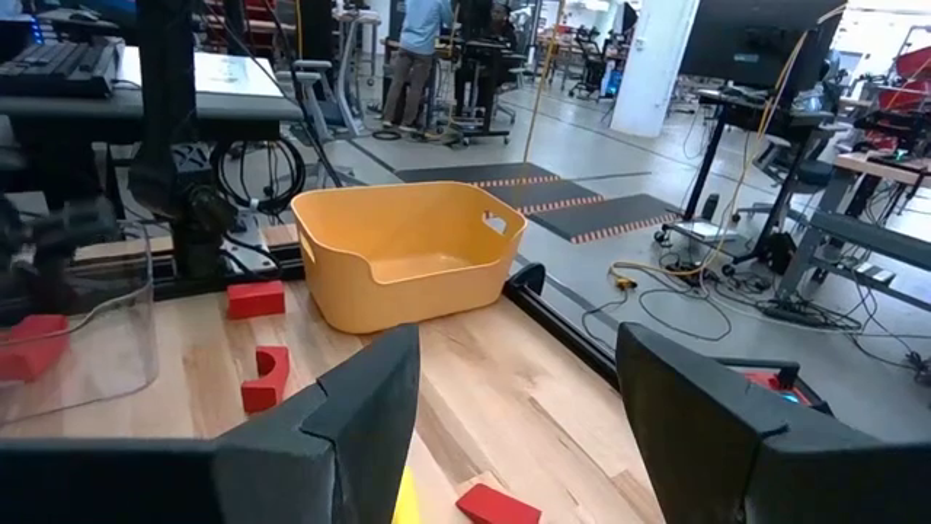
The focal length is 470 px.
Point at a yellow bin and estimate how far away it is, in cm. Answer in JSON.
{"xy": [409, 245], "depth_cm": 70.9}
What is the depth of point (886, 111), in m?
2.589
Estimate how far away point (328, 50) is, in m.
3.500
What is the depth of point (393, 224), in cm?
68.4
